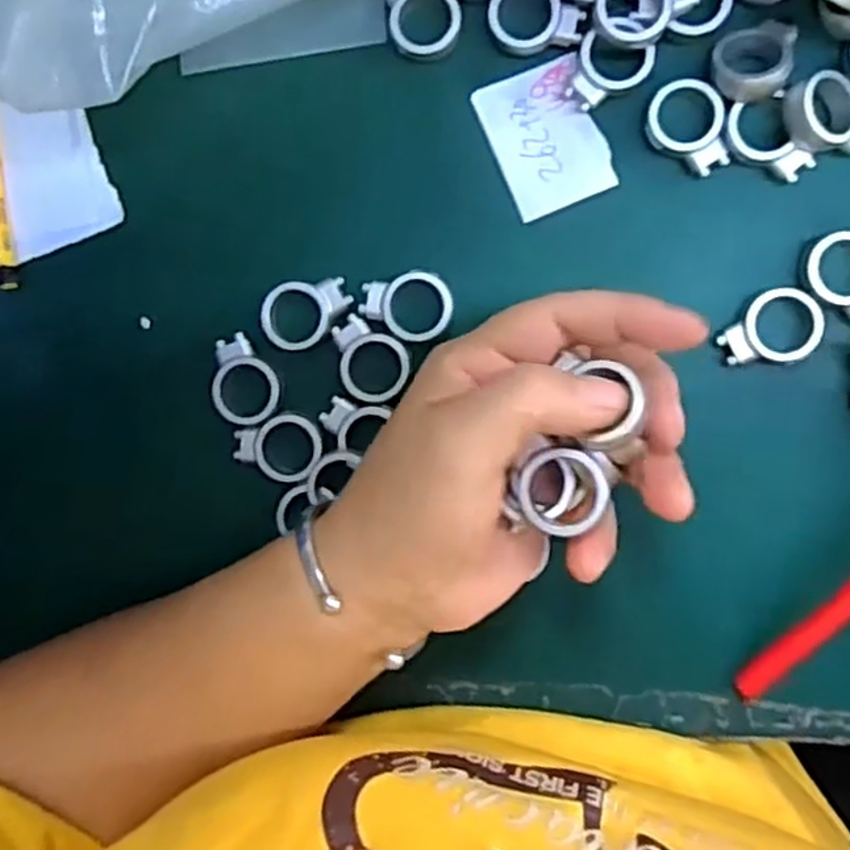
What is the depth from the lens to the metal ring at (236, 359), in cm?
32.2
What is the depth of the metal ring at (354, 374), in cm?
31.5
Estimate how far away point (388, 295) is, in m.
0.313
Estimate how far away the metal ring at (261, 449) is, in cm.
31.9
